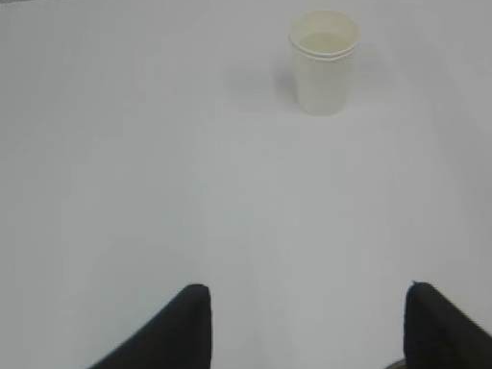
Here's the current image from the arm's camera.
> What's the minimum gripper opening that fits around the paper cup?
Width-wise, the paper cup comes in at 5.7cm.
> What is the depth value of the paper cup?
The camera sees the paper cup at a depth of 51.4cm.
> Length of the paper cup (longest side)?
The maximum extent of the paper cup is roughly 10.8cm.
